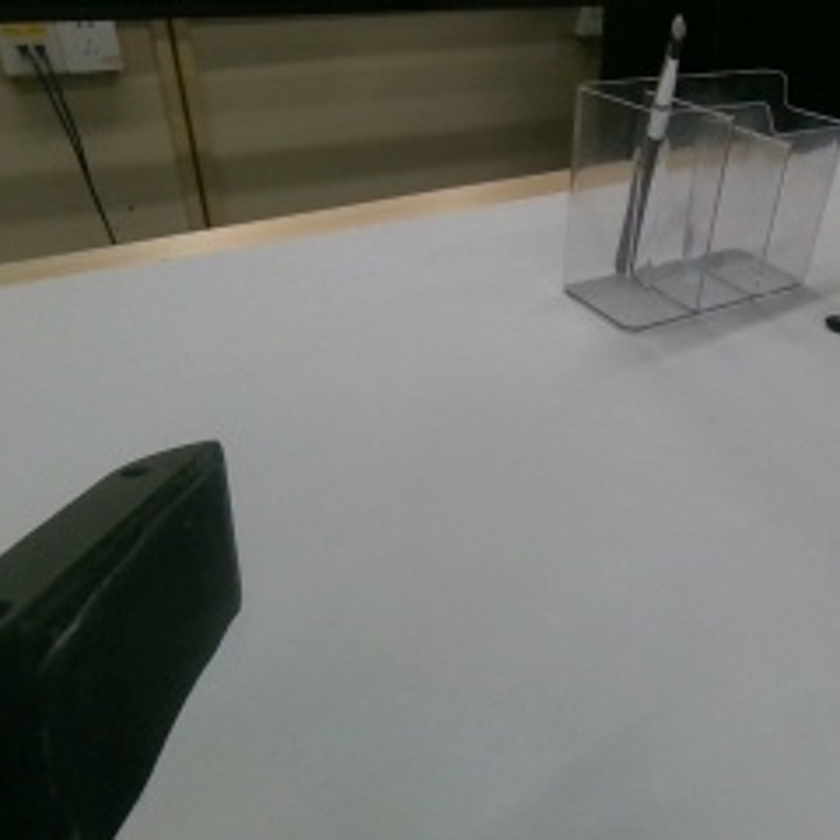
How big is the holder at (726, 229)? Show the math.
Physical size ≈ 11.9 cm
Edge pixels: (703, 75), (703, 309)
Size in the image = 309 - 75 = 234 px
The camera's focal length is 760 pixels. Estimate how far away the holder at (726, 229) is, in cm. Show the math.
Distance from the camera = focal length · physical size / size in the image = 760 · 11.9 / 234 = 38.6 cm
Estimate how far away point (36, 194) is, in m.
1.25
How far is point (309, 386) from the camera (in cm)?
31.0
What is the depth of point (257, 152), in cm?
144.9
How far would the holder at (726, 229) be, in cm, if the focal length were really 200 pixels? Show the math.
Distance from the camera = focal length · physical size / size in the image = 200 · 11.9 / 234 = 10.2 cm
